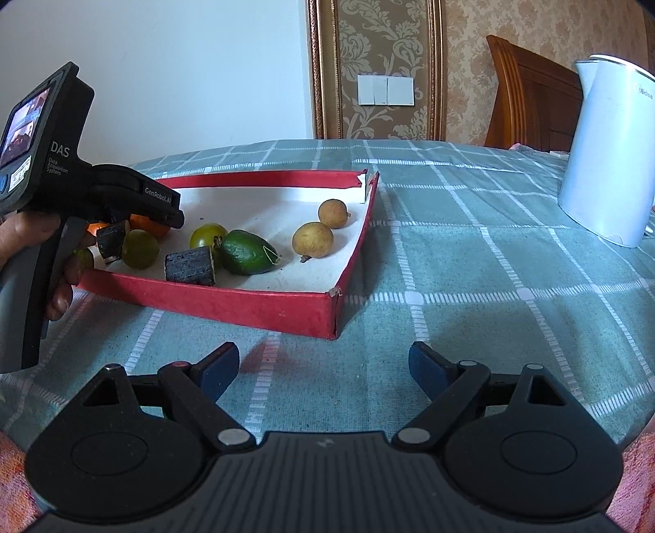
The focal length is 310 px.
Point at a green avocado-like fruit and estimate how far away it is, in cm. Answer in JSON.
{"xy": [244, 254], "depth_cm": 20.8}
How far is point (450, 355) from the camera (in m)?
0.155
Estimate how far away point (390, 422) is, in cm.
12.7
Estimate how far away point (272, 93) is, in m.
0.751
